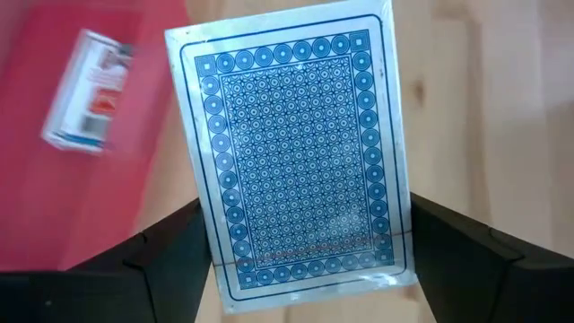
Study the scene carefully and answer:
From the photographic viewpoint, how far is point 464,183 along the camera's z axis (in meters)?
0.208

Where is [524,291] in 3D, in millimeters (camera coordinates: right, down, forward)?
(46, 25, 56)

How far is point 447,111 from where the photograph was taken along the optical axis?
0.220 meters

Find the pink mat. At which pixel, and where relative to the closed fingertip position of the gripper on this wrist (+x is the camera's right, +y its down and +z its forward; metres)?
[54, 180], offset (-0.192, -0.003, 0.119)

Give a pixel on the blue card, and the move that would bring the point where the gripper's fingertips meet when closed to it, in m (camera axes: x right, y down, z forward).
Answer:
(296, 148), offset (-0.007, -0.022, -0.023)

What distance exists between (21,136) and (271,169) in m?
0.262

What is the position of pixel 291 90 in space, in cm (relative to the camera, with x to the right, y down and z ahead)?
(0.2, -2.0, 8.3)

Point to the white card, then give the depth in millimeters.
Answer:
(91, 90), 219 millimeters

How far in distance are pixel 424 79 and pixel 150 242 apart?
22.8 centimetres

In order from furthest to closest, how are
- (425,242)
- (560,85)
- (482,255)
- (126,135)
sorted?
(560,85), (126,135), (425,242), (482,255)

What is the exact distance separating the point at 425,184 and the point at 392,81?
0.149 m

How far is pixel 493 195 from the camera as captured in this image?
0.205m

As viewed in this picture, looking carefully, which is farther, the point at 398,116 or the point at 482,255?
the point at 398,116

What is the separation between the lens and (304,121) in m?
0.085

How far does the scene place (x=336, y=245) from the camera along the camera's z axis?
0.092m

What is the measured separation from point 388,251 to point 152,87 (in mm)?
189

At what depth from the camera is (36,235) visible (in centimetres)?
21.9

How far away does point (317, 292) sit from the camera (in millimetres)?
95

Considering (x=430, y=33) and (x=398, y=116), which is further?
(x=430, y=33)

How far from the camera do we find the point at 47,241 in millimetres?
218
